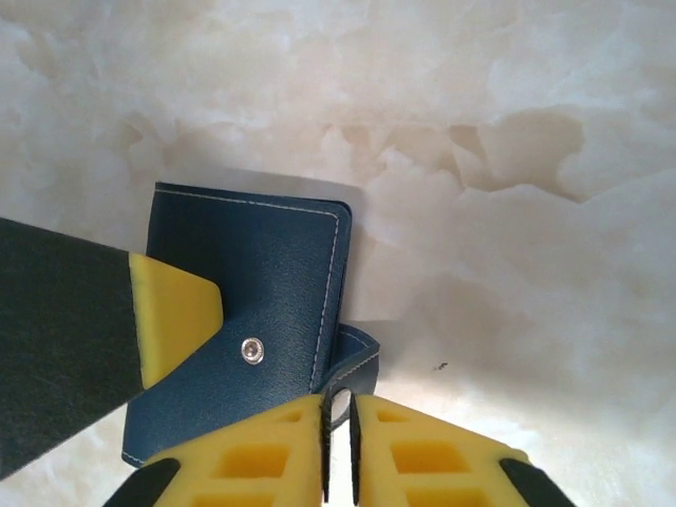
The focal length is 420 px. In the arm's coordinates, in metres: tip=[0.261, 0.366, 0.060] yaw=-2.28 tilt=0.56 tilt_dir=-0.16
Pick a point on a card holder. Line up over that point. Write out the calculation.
Card holder: pixel (254, 284)
Where the gripper would land: (380, 369)
Error right in the image ~ -0.042 m
Error up in the image ~ 0.027 m
Image right, in the arm's axes = (cos(yaw), sin(yaw)) = (cos(-2.28), sin(-2.28)) = (-0.651, -0.759)
Image up, in the arm's axes = (-sin(yaw), cos(yaw)) = (0.759, -0.651)
Move = error right * image right + error up * image up = -0.042 * (-0.651, -0.759) + 0.027 * (0.759, -0.651) = (0.048, 0.014) m
Target = tip + move = (0.261, 0.366) + (0.048, 0.014) = (0.309, 0.380) m
Length of the move = sqrt(0.048**2 + 0.014**2) = 0.050 m
Lined up before the move (within 0.02 m)? 0.050 >= 0.02, so no
